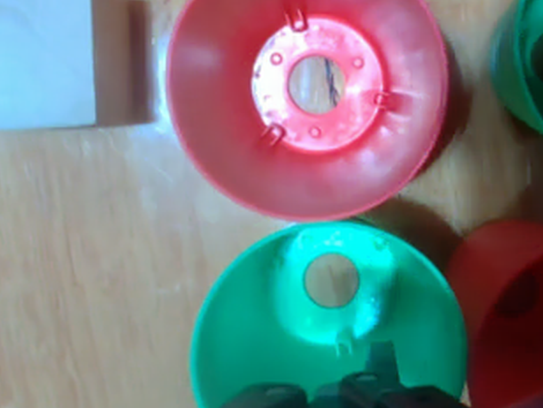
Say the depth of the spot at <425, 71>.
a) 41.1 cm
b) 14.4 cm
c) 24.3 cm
c) 24.3 cm
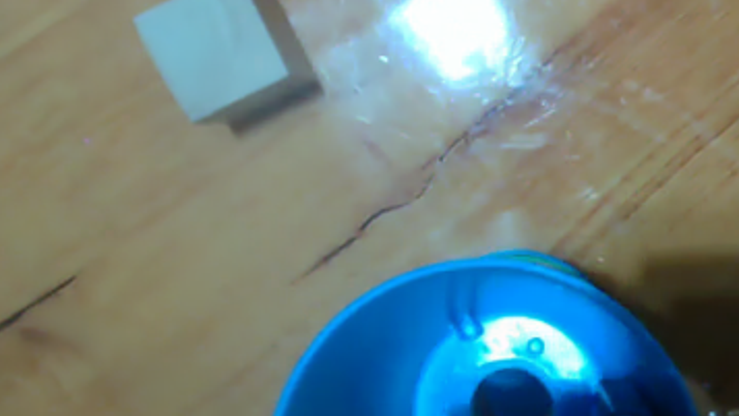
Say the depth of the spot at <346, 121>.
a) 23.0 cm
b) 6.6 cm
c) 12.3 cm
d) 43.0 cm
d) 43.0 cm
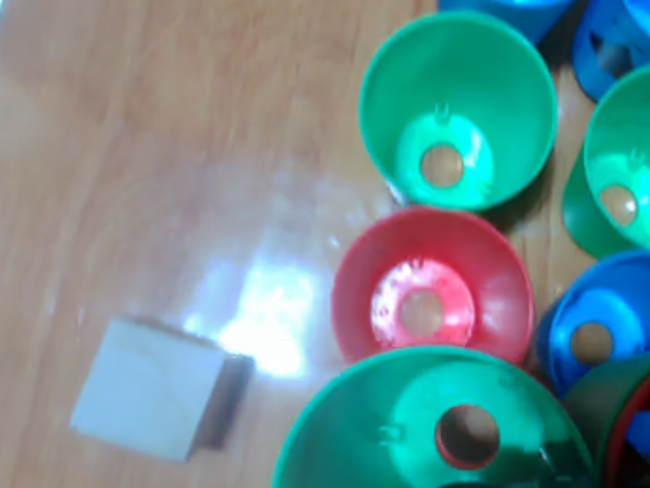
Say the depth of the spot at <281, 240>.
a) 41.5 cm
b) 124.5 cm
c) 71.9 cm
a) 41.5 cm
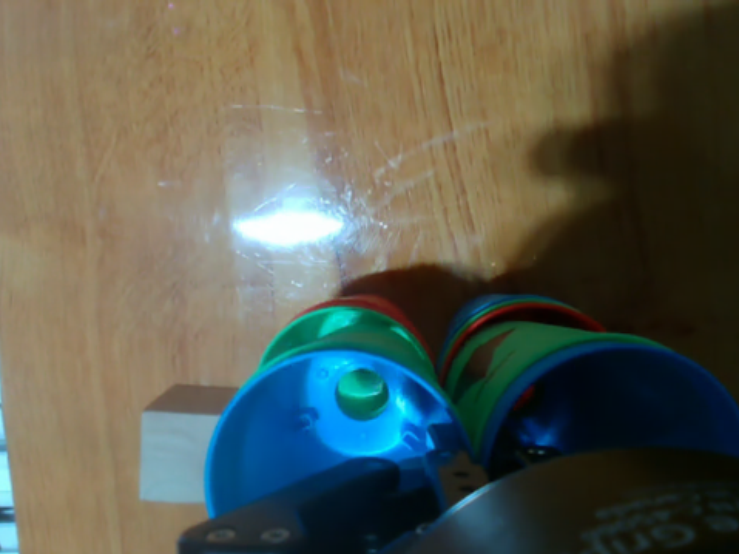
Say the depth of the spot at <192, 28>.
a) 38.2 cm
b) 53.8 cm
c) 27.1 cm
a) 38.2 cm
